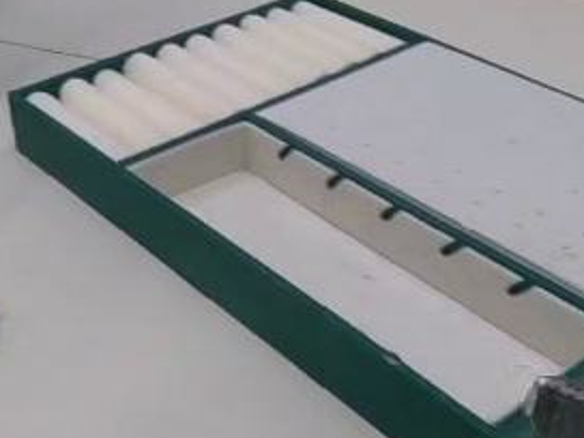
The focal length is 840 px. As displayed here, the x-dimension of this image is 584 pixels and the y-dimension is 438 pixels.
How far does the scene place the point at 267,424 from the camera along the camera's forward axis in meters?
0.21

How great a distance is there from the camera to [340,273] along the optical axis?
0.25 meters

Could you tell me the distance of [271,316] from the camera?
0.23m

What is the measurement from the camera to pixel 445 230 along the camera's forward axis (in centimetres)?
24.7

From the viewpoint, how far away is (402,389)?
0.20m

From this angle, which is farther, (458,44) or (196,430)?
(458,44)

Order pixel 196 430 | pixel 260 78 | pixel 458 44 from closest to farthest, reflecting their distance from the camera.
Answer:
pixel 196 430 < pixel 260 78 < pixel 458 44

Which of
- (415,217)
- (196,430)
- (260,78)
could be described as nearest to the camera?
(196,430)

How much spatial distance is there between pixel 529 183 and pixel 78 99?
158 millimetres

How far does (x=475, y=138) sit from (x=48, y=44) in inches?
8.21

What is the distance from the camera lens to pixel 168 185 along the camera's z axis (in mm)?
278

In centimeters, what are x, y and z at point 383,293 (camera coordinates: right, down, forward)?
(2.5, 2.2, 24.1)

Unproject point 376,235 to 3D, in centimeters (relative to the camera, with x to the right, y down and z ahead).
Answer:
(2.5, 0.6, 25.9)

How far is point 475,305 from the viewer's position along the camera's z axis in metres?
0.24

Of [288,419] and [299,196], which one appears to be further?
[299,196]

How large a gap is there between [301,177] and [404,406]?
0.330ft

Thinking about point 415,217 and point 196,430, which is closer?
point 196,430

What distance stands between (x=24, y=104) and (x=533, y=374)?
0.19m

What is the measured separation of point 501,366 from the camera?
0.22 m

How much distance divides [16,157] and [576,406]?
0.845ft

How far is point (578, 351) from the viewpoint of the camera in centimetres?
21.8

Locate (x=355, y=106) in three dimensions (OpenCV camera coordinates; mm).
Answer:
(21, -38, 305)

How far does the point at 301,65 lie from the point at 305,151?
0.226 feet
